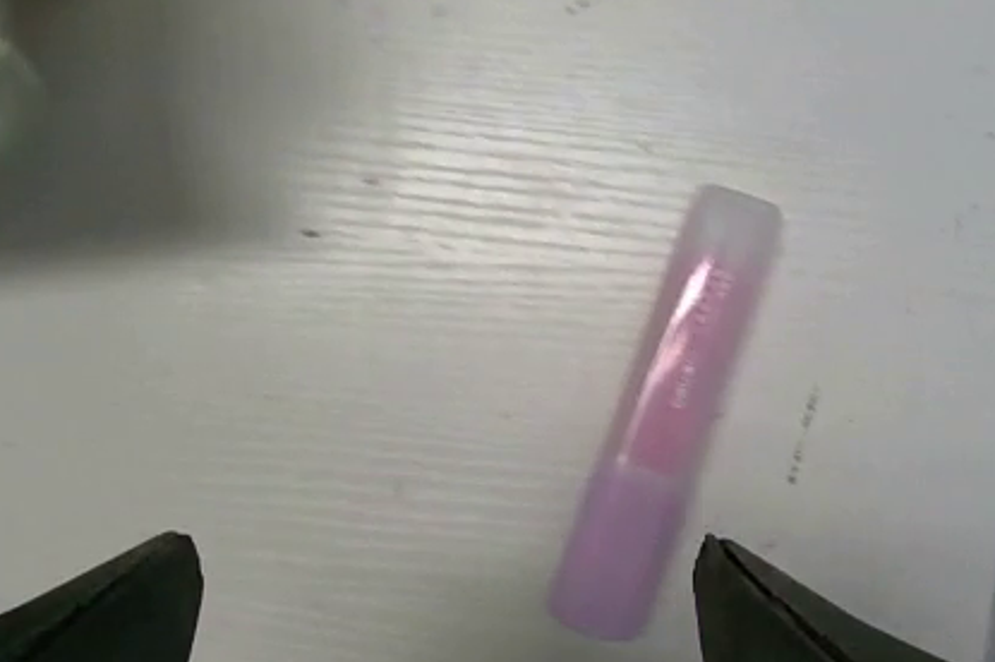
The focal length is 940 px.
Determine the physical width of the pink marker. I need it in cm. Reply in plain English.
Around 2.4 cm across.

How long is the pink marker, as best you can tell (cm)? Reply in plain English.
close to 12.0 cm

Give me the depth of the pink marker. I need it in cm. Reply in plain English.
23.9 cm, roughly.

